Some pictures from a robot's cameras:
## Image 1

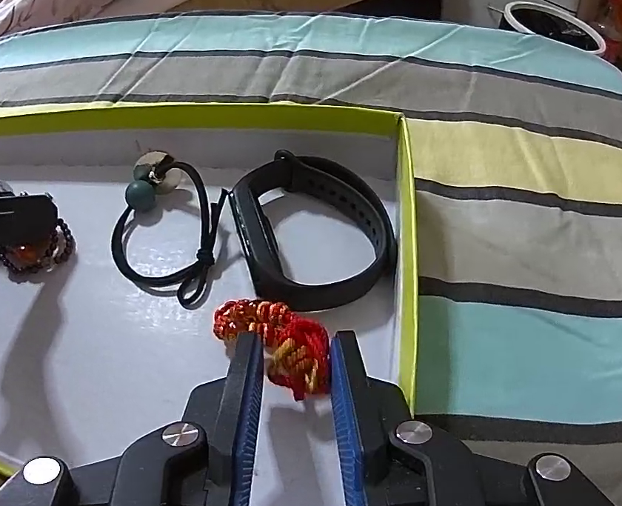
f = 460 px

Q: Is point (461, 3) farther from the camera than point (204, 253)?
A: yes
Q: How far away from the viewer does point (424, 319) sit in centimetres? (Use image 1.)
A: 15.2 cm
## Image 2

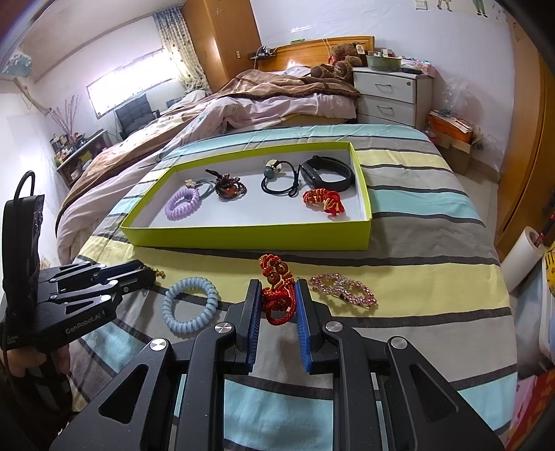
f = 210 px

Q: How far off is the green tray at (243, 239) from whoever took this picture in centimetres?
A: 18.1 cm
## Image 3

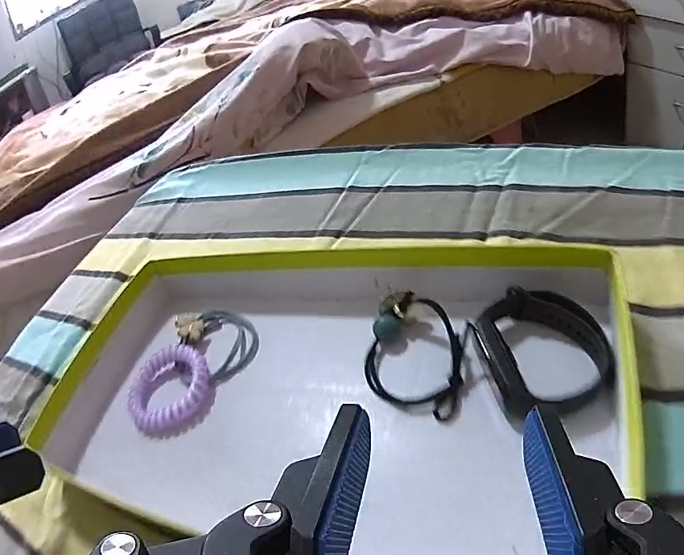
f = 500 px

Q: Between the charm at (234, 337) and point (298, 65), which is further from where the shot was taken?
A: point (298, 65)
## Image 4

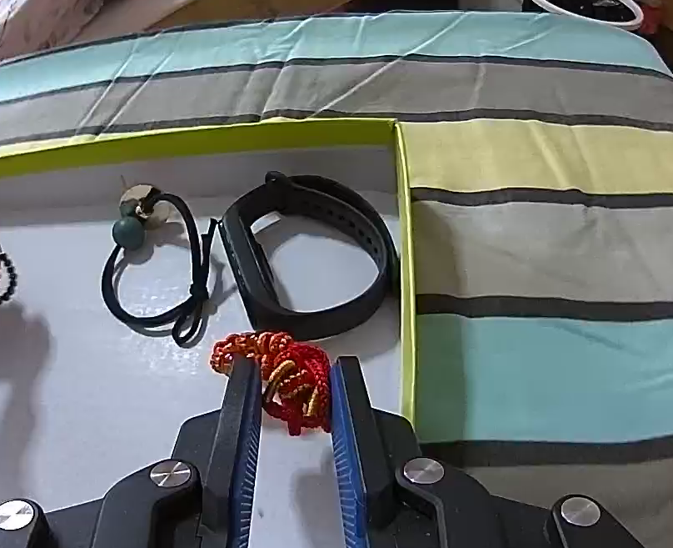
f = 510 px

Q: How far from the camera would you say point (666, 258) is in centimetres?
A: 16.5 cm
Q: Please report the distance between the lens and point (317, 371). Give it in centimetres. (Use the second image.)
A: 6.6 cm
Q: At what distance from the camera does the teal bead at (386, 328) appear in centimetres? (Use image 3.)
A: 23.5 cm
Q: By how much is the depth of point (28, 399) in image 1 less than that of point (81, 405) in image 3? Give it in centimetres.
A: 12.1 cm
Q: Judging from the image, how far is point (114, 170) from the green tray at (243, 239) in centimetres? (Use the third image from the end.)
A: 85.1 cm
